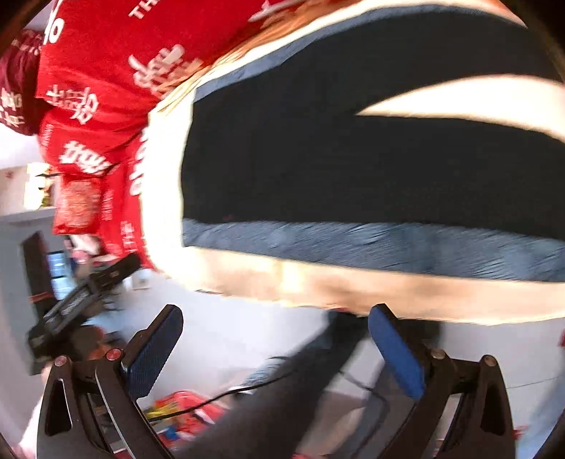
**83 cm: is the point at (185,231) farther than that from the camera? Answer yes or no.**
No.

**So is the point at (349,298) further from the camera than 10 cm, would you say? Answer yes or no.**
Yes.

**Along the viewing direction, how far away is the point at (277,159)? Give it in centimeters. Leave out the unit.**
27.4

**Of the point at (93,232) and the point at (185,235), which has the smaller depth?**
point at (185,235)

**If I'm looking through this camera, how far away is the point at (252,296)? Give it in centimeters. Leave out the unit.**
35.3

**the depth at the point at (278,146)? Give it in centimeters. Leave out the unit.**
27.4

